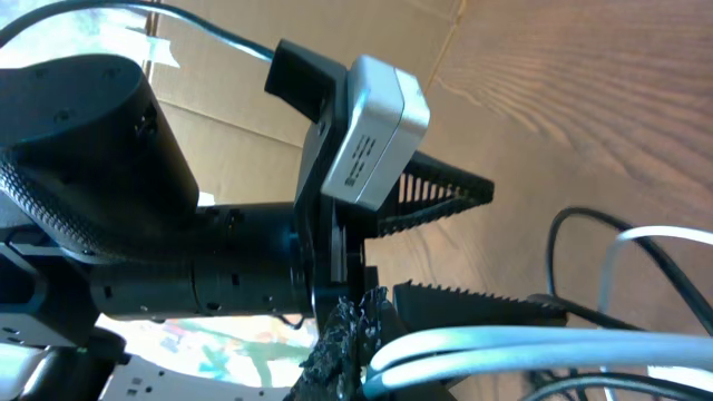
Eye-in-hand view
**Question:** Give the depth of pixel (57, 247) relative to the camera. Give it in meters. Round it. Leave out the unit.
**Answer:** 0.15

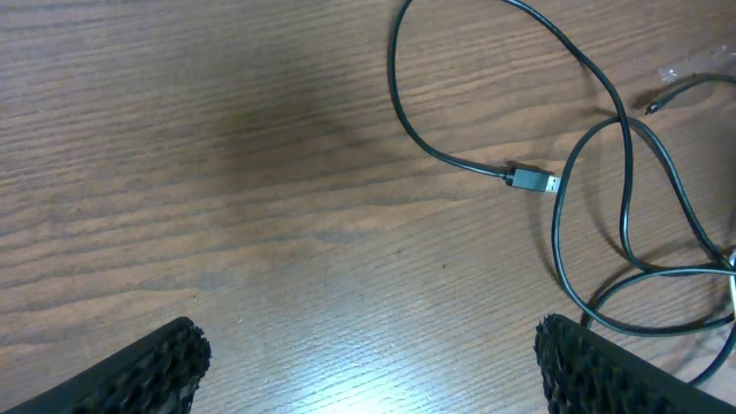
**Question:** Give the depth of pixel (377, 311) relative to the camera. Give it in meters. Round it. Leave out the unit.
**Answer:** 0.24

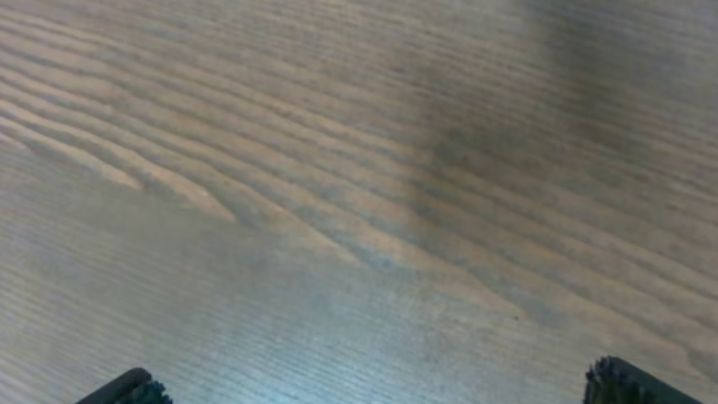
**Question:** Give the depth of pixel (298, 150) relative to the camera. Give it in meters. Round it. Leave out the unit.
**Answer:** 0.27

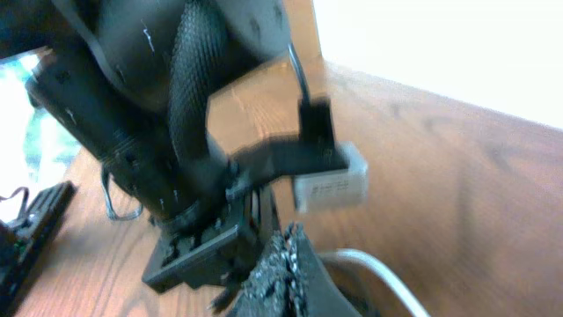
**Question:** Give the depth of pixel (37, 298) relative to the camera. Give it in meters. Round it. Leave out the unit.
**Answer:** 0.35

